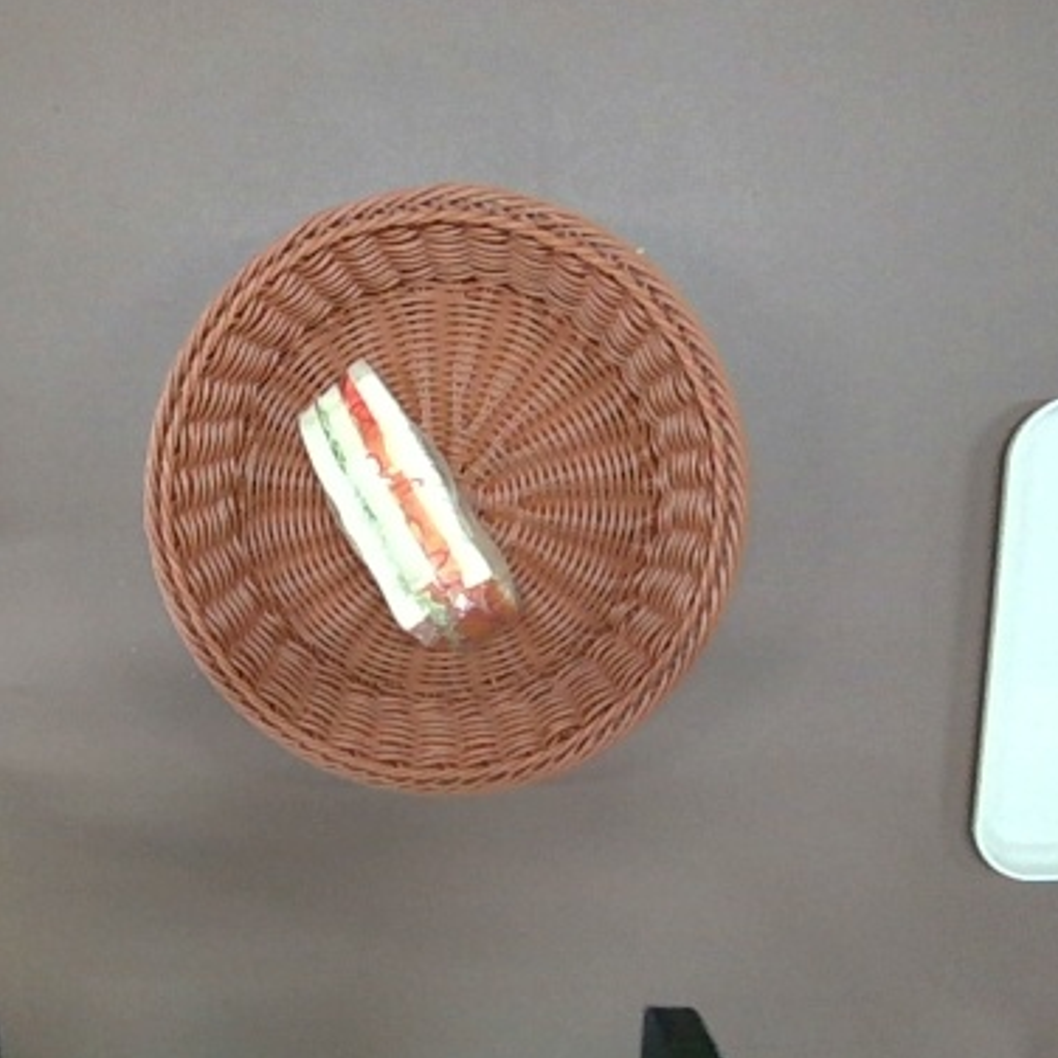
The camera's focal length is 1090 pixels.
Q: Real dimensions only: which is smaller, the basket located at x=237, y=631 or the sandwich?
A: The sandwich.
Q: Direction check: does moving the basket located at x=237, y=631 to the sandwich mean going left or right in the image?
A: Right.
